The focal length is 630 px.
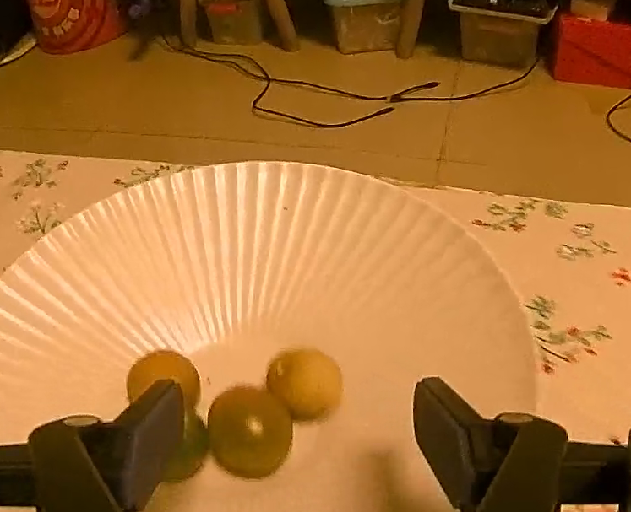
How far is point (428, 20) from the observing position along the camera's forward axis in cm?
111.3

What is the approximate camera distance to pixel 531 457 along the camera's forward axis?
0.088 meters

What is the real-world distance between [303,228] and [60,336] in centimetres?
11.1

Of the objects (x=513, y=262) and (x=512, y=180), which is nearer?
(x=513, y=262)

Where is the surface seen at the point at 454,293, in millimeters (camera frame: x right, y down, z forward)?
(51, 14, 229)

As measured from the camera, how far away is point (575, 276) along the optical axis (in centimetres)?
26.7

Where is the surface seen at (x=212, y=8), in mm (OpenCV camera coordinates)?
(-203, -492, 1171)

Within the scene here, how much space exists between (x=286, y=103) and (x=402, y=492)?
0.923 metres

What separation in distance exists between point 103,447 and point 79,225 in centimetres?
17.8

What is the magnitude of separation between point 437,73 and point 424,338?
93.8 cm

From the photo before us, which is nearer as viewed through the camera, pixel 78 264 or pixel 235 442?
pixel 235 442

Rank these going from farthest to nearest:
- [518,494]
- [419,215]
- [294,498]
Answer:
[419,215], [294,498], [518,494]

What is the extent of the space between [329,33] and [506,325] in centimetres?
109.1

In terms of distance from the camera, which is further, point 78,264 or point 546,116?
point 546,116

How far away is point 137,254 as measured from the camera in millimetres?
263

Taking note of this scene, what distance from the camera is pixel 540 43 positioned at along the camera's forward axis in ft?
3.579

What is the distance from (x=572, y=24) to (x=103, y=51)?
97.0cm

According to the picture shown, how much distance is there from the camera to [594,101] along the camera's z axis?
985mm

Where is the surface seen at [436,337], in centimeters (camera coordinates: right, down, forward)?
(4.4, 3.0, 22.4)

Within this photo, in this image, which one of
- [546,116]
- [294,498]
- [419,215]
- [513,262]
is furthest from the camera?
[546,116]

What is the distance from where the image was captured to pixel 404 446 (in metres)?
0.203

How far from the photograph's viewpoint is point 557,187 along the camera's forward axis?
837mm

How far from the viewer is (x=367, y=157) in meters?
0.926
